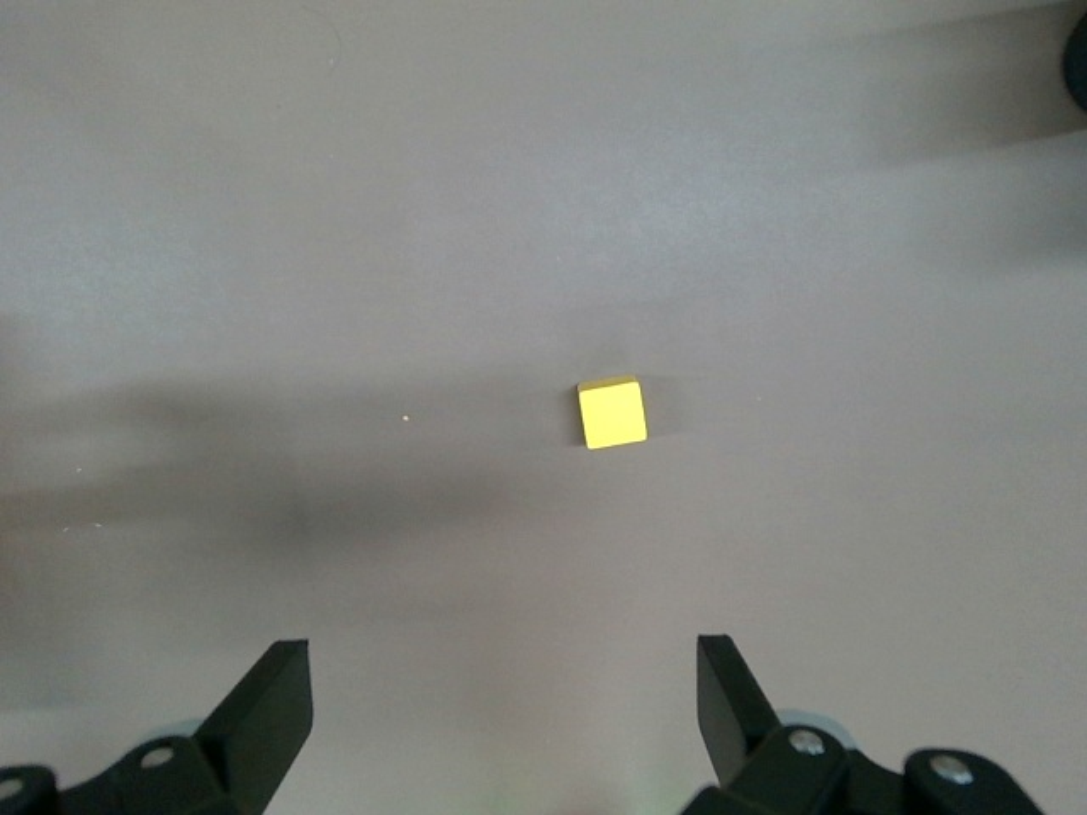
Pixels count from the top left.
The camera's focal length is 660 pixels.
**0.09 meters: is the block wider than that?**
no

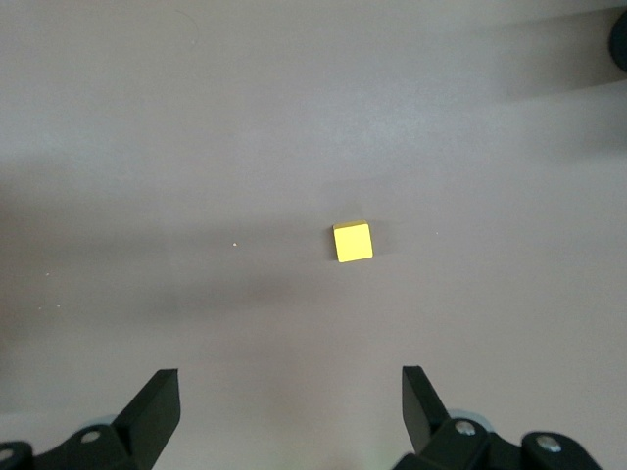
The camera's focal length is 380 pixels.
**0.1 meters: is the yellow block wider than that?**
no

